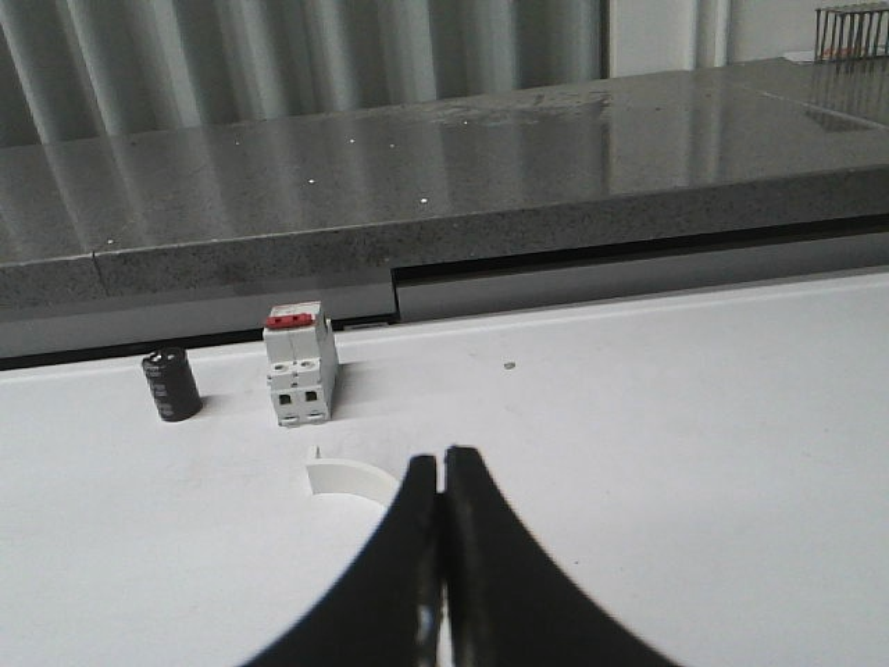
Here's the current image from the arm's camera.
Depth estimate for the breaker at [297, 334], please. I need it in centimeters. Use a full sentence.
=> Along the camera's viewing axis, the breaker at [297, 334] is 45.6 centimeters out.
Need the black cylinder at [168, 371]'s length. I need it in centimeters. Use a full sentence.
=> Measured end to end, the black cylinder at [168, 371] is approximately 5.2 centimeters.
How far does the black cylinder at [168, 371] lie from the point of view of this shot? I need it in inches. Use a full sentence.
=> The black cylinder at [168, 371] lies at roughly 18.8 inches from the camera.
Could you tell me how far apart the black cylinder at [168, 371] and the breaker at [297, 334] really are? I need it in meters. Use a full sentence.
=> The distance from the black cylinder at [168, 371] to the breaker at [297, 334] is 0.099 meters.
